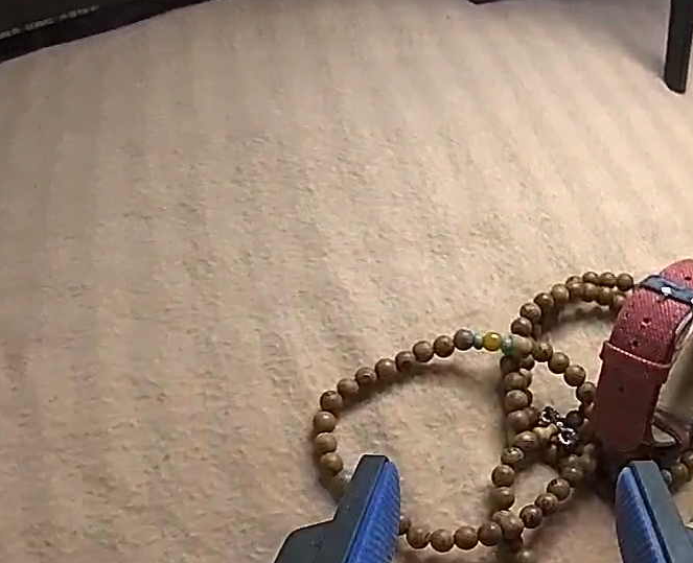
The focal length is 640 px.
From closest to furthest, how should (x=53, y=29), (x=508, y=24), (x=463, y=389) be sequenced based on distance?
(x=463, y=389) → (x=53, y=29) → (x=508, y=24)

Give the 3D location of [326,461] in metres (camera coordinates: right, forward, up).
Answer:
(-0.007, 0.177, -0.050)

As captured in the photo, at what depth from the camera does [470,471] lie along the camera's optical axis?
0.180 m

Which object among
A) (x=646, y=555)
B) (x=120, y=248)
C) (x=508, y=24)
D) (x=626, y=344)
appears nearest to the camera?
(x=646, y=555)

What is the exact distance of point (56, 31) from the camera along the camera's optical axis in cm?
29.2

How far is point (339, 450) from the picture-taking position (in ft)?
0.603

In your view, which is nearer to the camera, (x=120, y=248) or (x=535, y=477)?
(x=535, y=477)

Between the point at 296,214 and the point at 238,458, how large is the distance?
0.092 metres

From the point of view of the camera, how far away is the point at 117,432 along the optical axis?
18.5 cm

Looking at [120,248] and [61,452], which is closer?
[61,452]

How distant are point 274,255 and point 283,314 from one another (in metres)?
0.024

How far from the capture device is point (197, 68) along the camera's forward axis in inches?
11.10

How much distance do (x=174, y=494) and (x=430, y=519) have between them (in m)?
0.074

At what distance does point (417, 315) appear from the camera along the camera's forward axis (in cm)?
21.0

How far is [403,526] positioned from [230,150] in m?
0.157

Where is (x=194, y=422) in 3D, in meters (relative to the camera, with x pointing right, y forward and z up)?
(-0.047, 0.188, -0.041)

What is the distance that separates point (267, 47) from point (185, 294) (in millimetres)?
139

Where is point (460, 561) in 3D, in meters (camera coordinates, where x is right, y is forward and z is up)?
(0.029, 0.165, -0.078)

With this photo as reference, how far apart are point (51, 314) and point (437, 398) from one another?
0.134m

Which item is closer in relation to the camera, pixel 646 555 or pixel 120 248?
pixel 646 555

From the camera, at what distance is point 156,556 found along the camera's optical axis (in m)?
0.164

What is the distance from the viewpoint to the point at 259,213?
0.233 m

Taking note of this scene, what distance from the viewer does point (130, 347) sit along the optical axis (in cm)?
20.1
